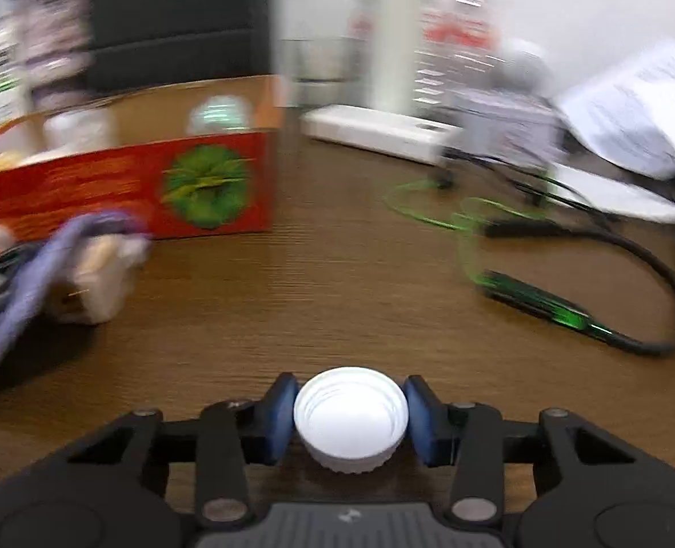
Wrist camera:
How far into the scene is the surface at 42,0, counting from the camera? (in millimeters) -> Approximately 380 mm.
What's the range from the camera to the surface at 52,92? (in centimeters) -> Approximately 47.1 cm.
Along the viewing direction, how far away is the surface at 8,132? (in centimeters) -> Approximately 35.4 cm.
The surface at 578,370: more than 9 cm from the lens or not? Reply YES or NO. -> YES.
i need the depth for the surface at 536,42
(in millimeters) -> Approximately 501 mm.
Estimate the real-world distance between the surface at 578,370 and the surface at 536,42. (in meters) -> Approximately 0.531 m.
